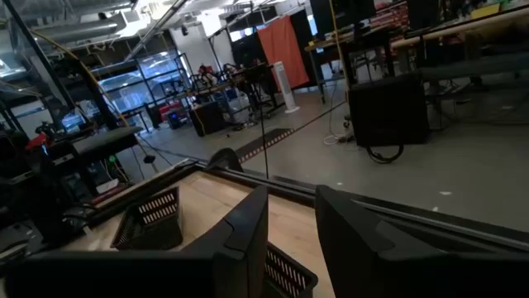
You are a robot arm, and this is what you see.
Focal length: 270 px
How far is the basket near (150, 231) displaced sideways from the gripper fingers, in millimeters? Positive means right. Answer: -203
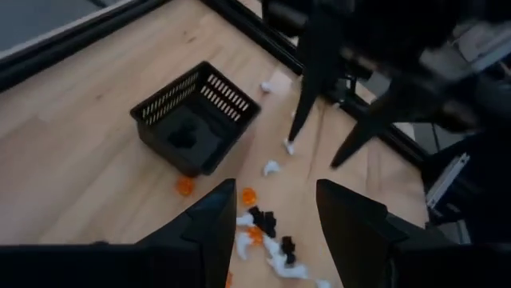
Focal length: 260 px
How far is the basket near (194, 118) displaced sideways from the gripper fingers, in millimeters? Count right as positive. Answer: -105
